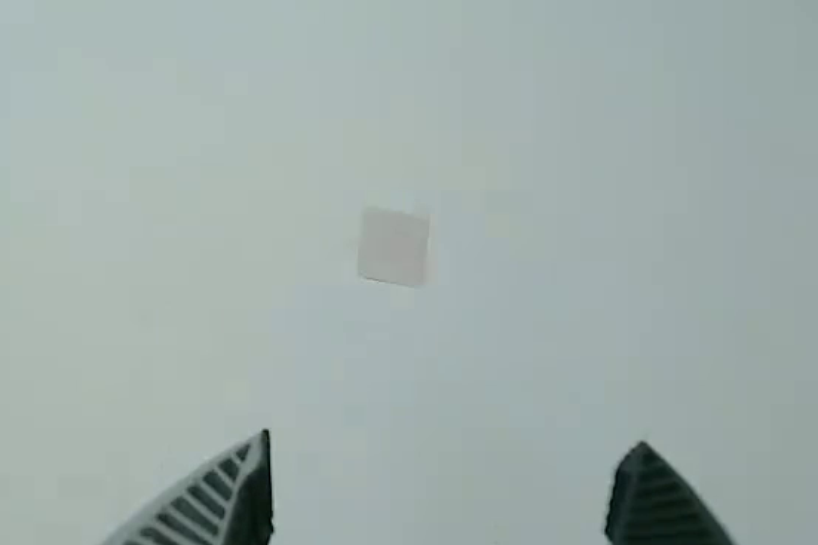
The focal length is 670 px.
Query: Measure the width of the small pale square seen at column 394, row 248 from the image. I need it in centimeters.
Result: 5.8 centimeters
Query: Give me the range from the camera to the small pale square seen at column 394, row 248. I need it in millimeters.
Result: 530 millimeters
